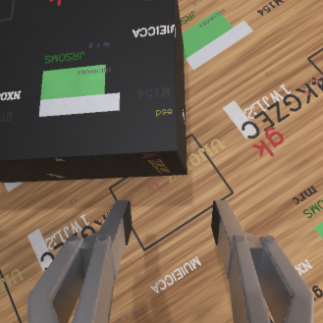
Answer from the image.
Which object, the spot at pixel (197, 107) or the box at pixel (58, 83), has more distance to the camera?
spot at pixel (197, 107)
Quick check: how far is the box at pixel (58, 83) from the spot at pixel (189, 103)? [mm] Digits only.
123
Say which is more distant from the camera: the spot at pixel (222, 35) or the spot at pixel (106, 101).
spot at pixel (222, 35)
